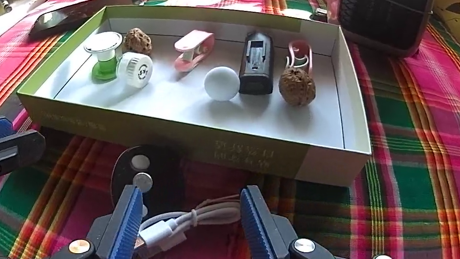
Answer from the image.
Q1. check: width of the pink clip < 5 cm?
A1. yes

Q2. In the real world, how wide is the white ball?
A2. ~2.5 cm

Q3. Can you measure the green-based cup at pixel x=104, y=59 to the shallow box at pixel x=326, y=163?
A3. ~18.9 cm

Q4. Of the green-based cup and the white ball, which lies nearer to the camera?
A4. the white ball

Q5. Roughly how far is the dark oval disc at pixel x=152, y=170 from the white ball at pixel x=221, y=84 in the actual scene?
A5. ~8.4 cm

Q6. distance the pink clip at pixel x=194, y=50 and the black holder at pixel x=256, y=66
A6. ~6.0 cm

